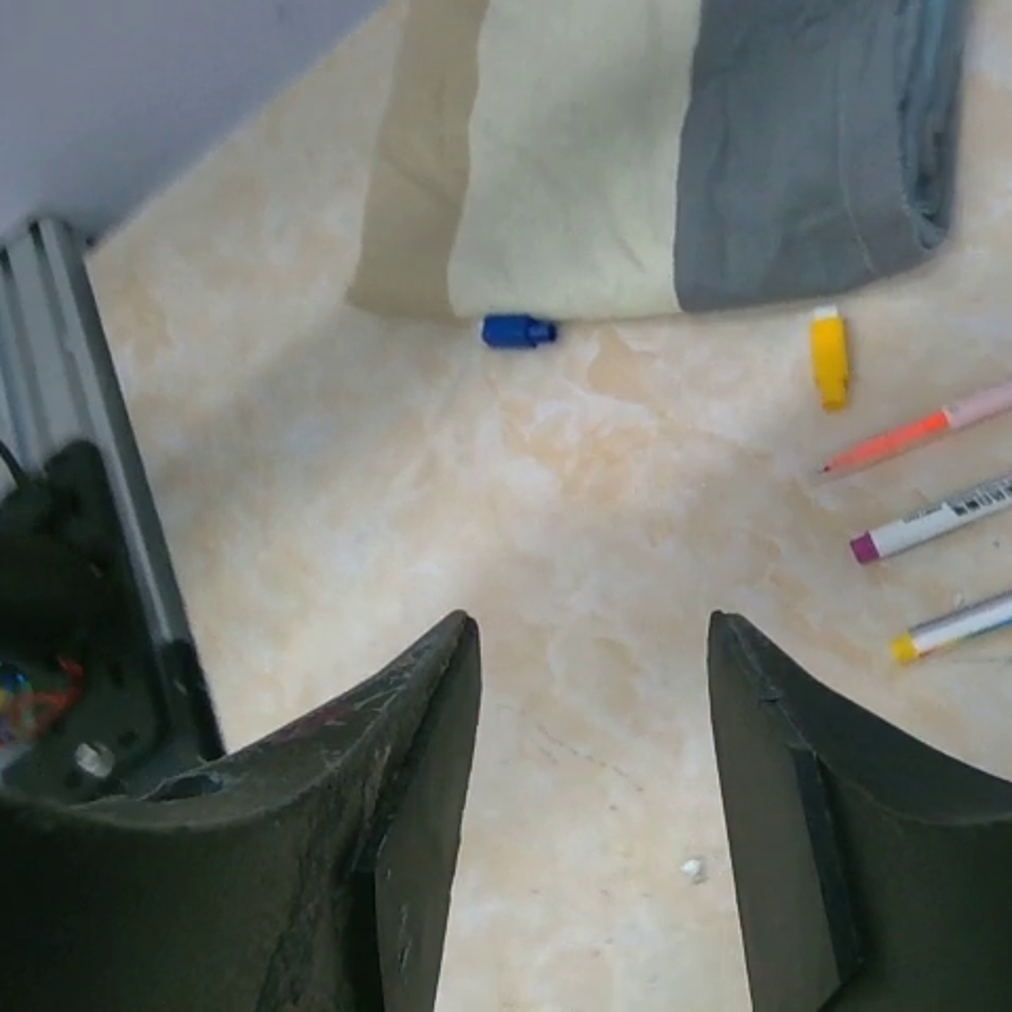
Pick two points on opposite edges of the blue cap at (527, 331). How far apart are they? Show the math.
Real span ≈ 3.5 cm
Opposite edges: (481, 331), (557, 331)
Span in the image = 557 − 481 = 76 px
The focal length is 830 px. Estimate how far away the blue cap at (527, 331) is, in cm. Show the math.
Distance from the camera = focal length × real span / span in the image = 830 × 3.5 / 76 = 38.2 cm
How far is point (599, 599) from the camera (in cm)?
32.8
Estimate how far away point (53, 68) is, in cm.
50.9
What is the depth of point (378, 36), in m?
0.493
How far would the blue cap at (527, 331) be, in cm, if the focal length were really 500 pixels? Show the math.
Distance from the camera = focal length × real span / span in the image = 500 × 3.5 / 76 = 23.0 cm
